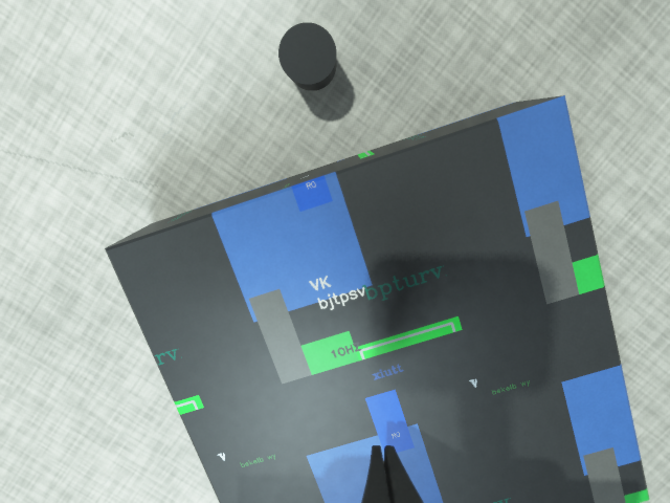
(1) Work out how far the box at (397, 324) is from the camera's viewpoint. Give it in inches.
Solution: I'd estimate 6 inches.
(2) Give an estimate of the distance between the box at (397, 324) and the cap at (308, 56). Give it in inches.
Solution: Best guess: 3 inches.
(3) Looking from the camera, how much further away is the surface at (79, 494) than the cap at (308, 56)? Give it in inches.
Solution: The gap is 3 inches.
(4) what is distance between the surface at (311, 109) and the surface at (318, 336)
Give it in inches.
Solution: Approximately 3 inches.
